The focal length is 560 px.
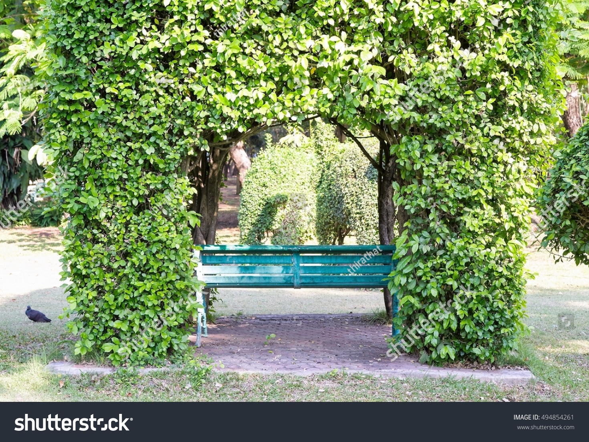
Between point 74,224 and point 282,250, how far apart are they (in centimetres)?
238

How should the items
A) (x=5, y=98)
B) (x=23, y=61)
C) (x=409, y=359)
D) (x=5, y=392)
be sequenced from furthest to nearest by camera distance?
(x=5, y=98) > (x=23, y=61) > (x=409, y=359) > (x=5, y=392)

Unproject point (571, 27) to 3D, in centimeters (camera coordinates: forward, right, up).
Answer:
(1045, 518, 362)

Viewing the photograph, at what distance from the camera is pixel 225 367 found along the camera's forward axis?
17.6 feet

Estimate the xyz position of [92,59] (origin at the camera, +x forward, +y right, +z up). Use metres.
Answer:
(5.11, -1.84, 1.48)

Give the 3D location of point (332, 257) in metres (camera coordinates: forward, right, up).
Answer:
(6.45, 0.44, -0.43)

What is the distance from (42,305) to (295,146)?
8.55m

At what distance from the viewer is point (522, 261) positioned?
5.37m

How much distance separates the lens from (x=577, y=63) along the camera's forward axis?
11934 millimetres

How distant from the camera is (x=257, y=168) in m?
14.3

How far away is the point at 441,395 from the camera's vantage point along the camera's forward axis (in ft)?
15.7

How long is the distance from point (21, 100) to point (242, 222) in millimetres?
5899

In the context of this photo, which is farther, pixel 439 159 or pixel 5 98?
pixel 5 98

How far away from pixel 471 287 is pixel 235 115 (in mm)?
2724

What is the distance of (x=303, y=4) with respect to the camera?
5.16 metres

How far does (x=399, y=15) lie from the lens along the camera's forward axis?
508cm

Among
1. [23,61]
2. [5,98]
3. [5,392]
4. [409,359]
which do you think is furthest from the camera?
[5,98]

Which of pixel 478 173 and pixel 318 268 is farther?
pixel 318 268

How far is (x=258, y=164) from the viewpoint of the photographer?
14304 mm

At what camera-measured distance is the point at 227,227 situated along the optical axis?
2211 centimetres

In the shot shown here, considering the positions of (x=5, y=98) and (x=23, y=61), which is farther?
(x=5, y=98)

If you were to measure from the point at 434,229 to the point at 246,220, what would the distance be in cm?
929

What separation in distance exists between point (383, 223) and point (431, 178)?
7.58ft
